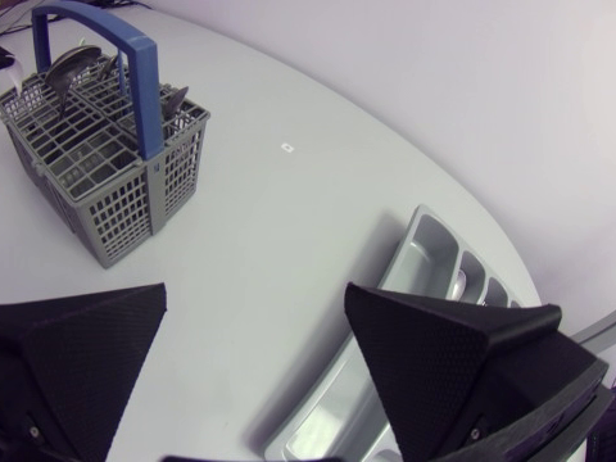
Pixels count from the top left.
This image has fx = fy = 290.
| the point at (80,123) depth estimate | 0.178 m |
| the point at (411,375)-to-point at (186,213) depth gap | 0.244 m |
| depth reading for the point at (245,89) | 0.486 m |
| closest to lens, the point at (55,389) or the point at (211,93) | the point at (55,389) |
